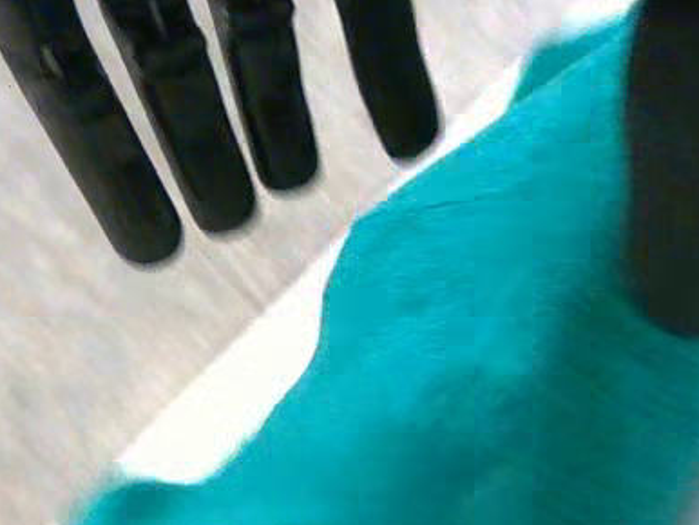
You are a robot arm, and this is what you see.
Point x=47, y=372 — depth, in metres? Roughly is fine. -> approximately 0.59 m
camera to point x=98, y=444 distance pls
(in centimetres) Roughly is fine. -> approximately 60 cm
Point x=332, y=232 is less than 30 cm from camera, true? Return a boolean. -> false
